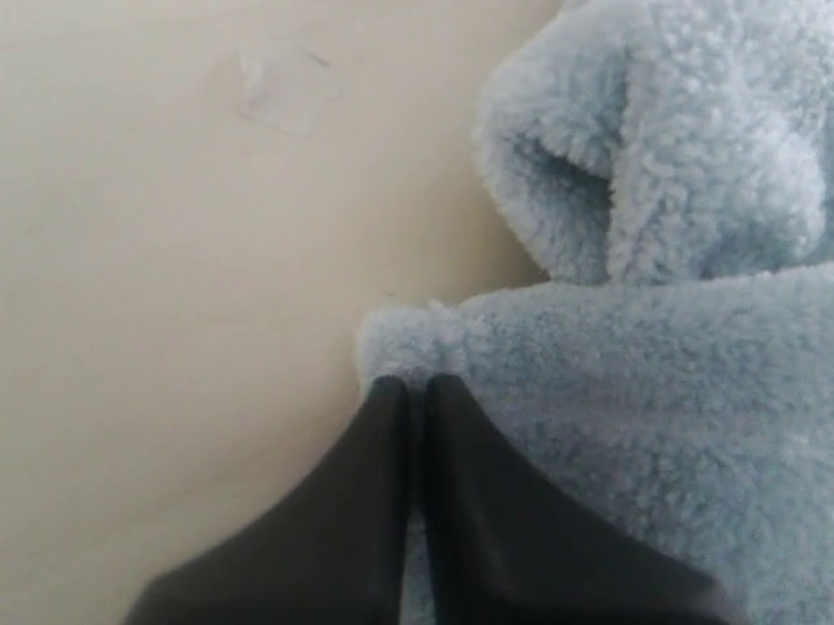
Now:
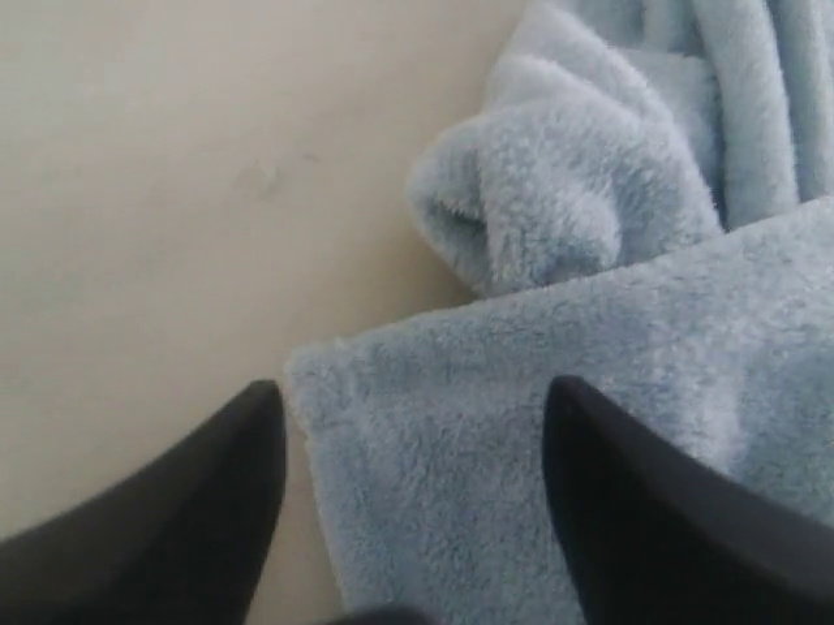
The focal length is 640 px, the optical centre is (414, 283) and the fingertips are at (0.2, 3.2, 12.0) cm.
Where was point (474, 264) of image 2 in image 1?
[564, 238]
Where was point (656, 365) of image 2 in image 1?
out of view
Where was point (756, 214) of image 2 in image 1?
out of view
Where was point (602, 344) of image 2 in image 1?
[800, 381]
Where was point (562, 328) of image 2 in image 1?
[734, 350]
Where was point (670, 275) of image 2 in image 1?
out of view
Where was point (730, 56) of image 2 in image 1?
out of view
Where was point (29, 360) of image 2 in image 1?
out of view
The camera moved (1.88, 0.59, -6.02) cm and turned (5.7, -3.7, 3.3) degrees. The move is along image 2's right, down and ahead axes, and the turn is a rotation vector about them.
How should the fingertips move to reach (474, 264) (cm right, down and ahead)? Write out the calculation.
Match in image 1: (564, 238)
Lens distortion: small
Without the rotation = (564, 238) rotated by (-5.7, 3.7, -3.3) degrees = (607, 292)
Parallax in x = 607 - 474 = 133 px
Pixels from centre = 607 - 414 = 193 px
Depth = (focal length * move right - pixels from centre * move ahead) / parallax = (640 * 1.88 - 193 * (-6.02)) / 133 = (1203.2 - (-1161.86)) / 133 = 2365.06 / 133 = 17.8 cm
Right of the camera = (x - centre x) * depth / focal length = (474 - 414) * 17.8 / 640 = 1.7 cm
Down from the camera = (y - centre y) * depth / focal length = (264 - 283) * 17.8 / 640 = -0.5 cm
From the fingertips = (right, down, depth) - fingertips = (1.7, -0.5, 17.8) - (0.2, 3.2, 12.0) = (1.5, -3.7, 5.8) cm
Would the fingertips close on that exact spot? no
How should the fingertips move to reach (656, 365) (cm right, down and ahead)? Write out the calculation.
Match in image 1: out of view, so can't triangulate
Depth: about 14.8 cm
Right of the camera = (x - centre x) * depth / focal length = (656 - 414) * 14.8 / 640 = 5.6 cm
Down from the camera = (y - centre y) * depth / focal length = (365 - 283) * 14.8 / 640 = 1.9 cm
From the fingertips = (right, down, depth) - fingertips = (5.6, 1.9, 14.8) - (0.2, 3.2, 12.0) = (5.4, -1.3, 2.8) cm
Would the fingertips close on that exact spot? no
